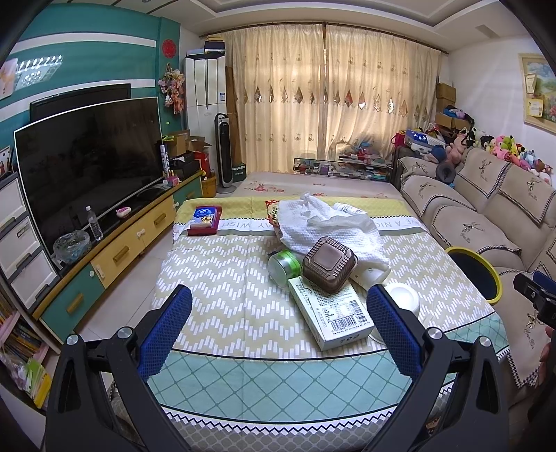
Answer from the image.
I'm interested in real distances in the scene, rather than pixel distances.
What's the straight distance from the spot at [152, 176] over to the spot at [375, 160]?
2.62m
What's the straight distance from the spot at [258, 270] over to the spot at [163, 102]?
2.42m
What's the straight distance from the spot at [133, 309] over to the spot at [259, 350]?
1.23m
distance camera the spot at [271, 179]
2.45m
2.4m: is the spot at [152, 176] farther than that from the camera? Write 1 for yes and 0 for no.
0
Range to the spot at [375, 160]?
2.50m
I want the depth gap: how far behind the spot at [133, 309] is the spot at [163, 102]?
0.79m
